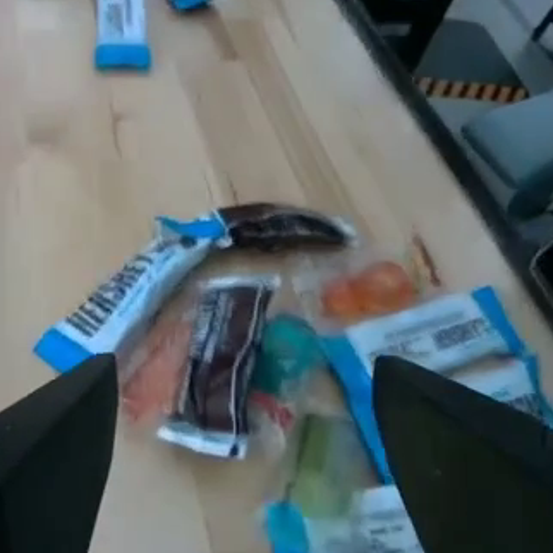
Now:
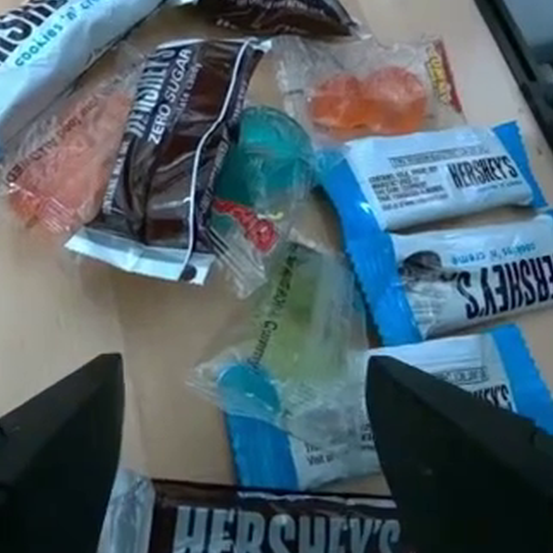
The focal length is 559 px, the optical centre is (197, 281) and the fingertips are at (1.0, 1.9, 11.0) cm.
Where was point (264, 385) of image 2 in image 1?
[294, 524]
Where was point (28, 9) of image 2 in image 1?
[123, 277]
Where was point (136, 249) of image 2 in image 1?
[201, 436]
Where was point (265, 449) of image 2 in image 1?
out of view
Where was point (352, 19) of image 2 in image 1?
[346, 232]
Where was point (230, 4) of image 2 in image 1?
[256, 238]
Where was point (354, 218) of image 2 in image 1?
[357, 386]
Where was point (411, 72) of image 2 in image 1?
[396, 264]
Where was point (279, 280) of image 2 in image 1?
[297, 446]
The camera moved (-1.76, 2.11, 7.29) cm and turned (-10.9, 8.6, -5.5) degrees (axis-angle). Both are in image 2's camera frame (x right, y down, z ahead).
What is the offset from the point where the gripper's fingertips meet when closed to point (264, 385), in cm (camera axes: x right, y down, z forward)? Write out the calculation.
Same point in image 1: (294, 524)
Lens distortion: small
Without the rotation = (294, 524) rotated by (10.9, -8.6, 5.5) degrees = (189, 407)
Parallax in x = 189 - 264 = -75 px
Pixels from centre = 189 - 197 = -8 px
Depth = (focal length · move right - pixels from centre · move ahead) / parallax = (559 · (-1.76) - (-8) · 7.29) / (-75) = (-983.84 - (-58.32)) / (-75) = -925.52 / (-75) = 12.3 cm
Right of the camera = (x - centre x) · depth / focal length = (264 - 197) · 12.3 / 559 = 1.5 cm
Down from the camera = (y - centre y) · depth / focal length = (385 - 281) · 12.3 / 559 = 2.3 cm
From the fingertips = (right, down, depth) - fingertips = (1.5, 2.3, 12.3) - (1.0, 1.9, 11.0) = (0.5, 0.4, 1.3) cm
Between the fingers? maybe
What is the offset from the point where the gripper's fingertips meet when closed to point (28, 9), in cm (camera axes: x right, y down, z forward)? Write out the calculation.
Same point in image 1: (123, 277)
Lens distortion: small
Without the rotation = (123, 277) rotated by (10.9, -8.6, 5.5) degrees = (39, 156)
Parallax in y = 156 - 9 = 147 px
Pixels from centre = 156 - 281 = -125 px
Depth = (focal length · move down - pixels from centre · move ahead) / parallax = (559 · 2.11 - (-125) · 7.29) / 147 = (1179.49 - (-911.25)) / 147 = 2090.74 / 147 = 14.2 cm
Right of the camera = (x - centre x) · depth / focal length = (28 - 197) · 14.2 / 559 = -4.3 cm
Down from the camera = (y - centre y) · depth / focal length = (9 - 281) · 14.2 / 559 = -6.9 cm
From the fingertips = (right, down, depth) - fingertips = (-4.3, -6.9, 14.2) - (1.0, 1.9, 11.0) = (-5.3, -8.8, 3.2) cm
Between the fingers? no
